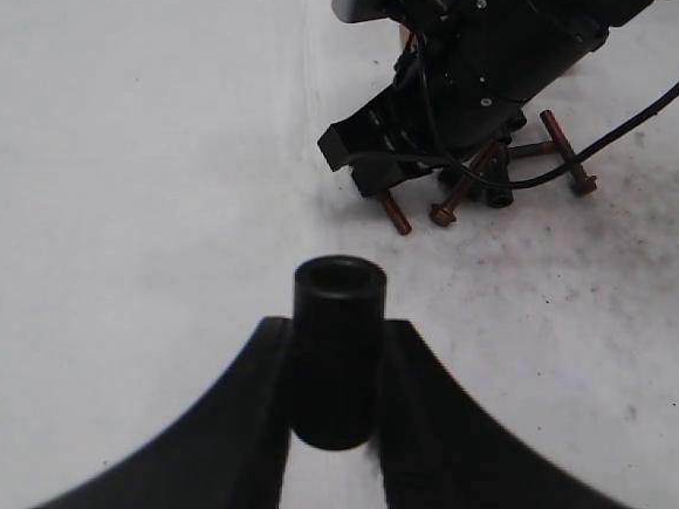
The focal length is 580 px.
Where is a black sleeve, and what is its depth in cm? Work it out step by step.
Pixel: (341, 357)
Opposite edges: (326, 449), (343, 256)
Apparent span = sqrt((343 - 326)^2 + (449 - 256)^2) = 194 px
True span ≈ 3.7 cm
Distance from the camera = focal length * true span / apparent span = 580 * 3.7 / 194 = 11.1 cm
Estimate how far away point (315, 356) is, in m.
0.106
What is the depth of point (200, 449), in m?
0.070
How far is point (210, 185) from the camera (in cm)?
39.2
